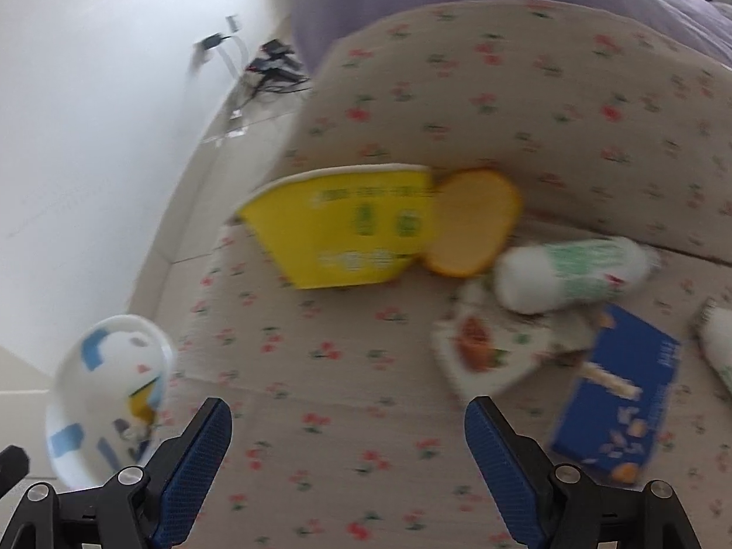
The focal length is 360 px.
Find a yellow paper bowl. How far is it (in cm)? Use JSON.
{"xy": [335, 227], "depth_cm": 20.6}
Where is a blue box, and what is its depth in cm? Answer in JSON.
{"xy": [611, 422], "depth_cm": 13.8}
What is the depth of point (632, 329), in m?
0.157
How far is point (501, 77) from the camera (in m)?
0.154
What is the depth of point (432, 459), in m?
0.178
